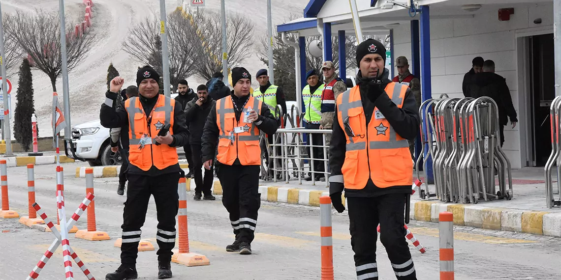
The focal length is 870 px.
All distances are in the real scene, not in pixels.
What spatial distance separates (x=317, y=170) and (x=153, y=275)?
7177 mm

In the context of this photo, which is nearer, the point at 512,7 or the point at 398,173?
the point at 398,173

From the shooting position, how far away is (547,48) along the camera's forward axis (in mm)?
15523

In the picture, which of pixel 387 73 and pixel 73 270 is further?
pixel 73 270

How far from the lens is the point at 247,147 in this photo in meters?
9.13

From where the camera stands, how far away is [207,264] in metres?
8.40

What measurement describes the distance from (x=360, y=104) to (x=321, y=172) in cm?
846

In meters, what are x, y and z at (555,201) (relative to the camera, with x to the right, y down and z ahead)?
(3.28, 0.74, 10.44)

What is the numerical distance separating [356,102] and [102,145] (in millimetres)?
17323

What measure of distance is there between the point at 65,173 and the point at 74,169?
2.63ft

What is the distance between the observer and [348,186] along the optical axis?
18.8ft

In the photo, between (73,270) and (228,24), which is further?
(228,24)

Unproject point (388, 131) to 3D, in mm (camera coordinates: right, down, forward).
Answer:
(701, -56, 5668)

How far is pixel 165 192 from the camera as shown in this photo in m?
7.75

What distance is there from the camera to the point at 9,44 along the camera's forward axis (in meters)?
59.2

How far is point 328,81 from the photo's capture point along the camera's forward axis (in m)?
13.9

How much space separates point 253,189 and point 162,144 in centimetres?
160

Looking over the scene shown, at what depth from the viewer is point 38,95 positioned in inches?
2948

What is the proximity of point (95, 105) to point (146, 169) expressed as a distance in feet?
203

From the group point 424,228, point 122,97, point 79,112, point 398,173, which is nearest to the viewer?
point 398,173

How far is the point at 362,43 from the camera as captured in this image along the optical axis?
224 inches

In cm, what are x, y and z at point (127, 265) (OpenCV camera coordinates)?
(-135, 110, 768)

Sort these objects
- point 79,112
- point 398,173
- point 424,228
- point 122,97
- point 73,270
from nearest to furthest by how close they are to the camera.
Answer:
point 398,173
point 73,270
point 424,228
point 122,97
point 79,112
